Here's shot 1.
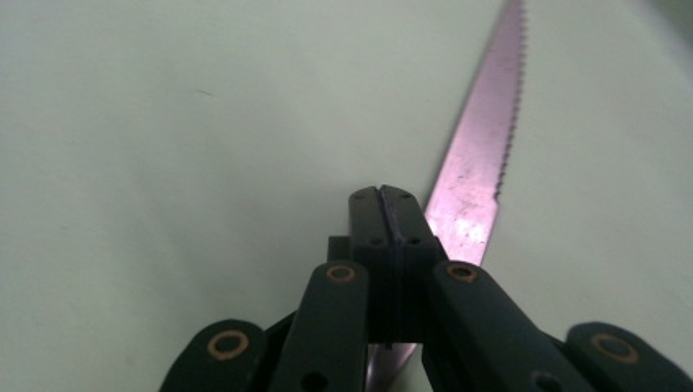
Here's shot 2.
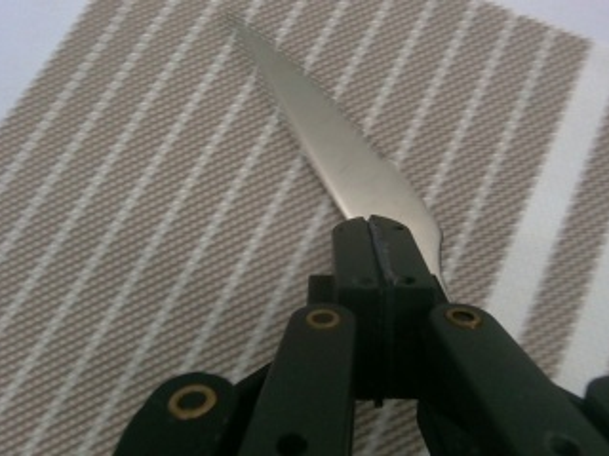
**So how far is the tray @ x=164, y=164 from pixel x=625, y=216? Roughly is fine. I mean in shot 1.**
144 millimetres.

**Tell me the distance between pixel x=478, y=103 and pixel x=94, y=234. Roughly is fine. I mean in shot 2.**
118 millimetres.

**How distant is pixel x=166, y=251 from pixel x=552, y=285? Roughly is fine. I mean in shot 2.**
106 millimetres.

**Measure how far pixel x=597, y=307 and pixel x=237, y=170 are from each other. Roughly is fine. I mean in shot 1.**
115 millimetres.

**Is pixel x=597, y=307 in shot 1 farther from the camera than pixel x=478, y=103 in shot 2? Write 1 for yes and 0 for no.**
0

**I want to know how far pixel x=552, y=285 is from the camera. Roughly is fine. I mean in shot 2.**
108 millimetres.

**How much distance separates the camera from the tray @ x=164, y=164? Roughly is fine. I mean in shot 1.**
118 millimetres.

